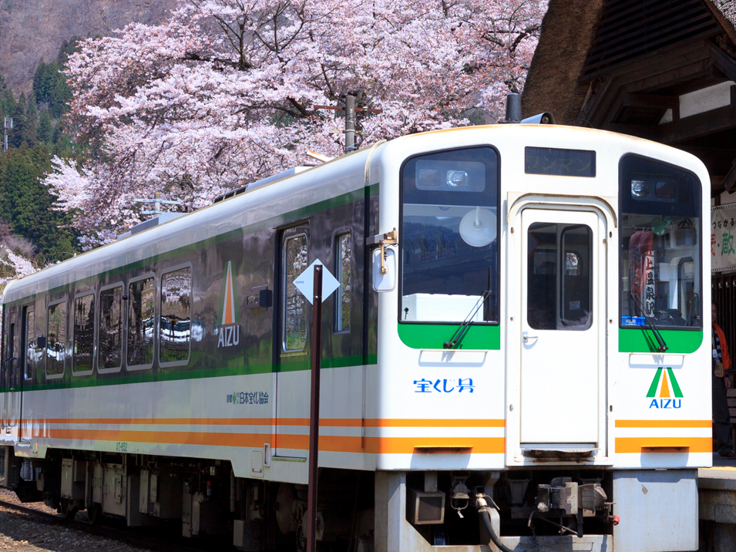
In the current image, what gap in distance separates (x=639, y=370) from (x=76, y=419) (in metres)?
7.76

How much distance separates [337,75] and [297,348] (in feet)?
50.2

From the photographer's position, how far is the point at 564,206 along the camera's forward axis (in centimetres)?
878

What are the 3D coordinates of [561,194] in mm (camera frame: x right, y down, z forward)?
(1121, -472, 8734)

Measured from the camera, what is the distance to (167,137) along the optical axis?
900 inches

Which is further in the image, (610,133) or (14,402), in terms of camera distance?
(14,402)

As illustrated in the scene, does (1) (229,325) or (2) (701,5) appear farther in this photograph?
(2) (701,5)

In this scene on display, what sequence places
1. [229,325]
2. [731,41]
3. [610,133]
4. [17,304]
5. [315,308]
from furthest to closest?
1. [17,304]
2. [731,41]
3. [229,325]
4. [610,133]
5. [315,308]

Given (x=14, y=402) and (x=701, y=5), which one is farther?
(x=14, y=402)

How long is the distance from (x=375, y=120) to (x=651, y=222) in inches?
564

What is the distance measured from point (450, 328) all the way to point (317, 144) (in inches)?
596

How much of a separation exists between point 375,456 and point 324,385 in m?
0.92

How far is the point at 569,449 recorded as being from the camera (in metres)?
8.62

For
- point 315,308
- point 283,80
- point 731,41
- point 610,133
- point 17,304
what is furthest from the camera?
point 283,80

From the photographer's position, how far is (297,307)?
955 cm

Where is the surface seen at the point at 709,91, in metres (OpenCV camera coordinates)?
(3.30, -1.79, 14.39)

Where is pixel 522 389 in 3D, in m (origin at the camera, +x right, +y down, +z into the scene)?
(0.87, 0.64, 8.55)

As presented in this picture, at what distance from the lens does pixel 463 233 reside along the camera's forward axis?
8.59 m

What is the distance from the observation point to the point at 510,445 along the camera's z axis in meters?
8.49

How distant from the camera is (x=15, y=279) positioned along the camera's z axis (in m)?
19.5

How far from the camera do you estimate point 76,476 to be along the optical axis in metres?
16.6

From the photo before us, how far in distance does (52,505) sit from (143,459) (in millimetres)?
4721

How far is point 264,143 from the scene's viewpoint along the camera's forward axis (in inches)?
903
